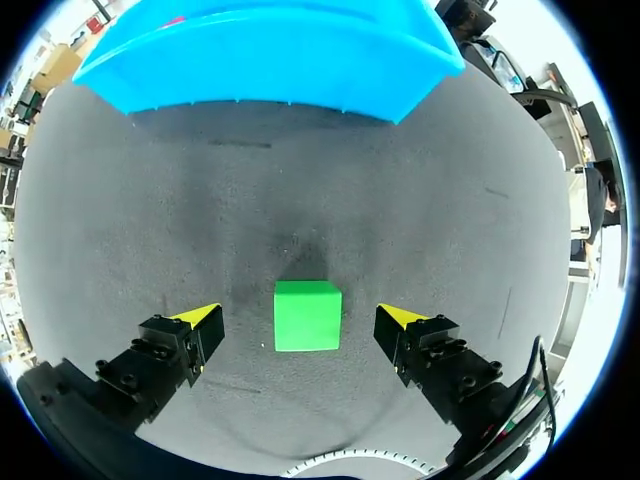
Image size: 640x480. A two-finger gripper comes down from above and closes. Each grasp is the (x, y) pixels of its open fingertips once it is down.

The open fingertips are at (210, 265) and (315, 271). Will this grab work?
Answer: No

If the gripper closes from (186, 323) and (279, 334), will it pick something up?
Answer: No

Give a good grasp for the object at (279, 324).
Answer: [[256, 307], [353, 306]]

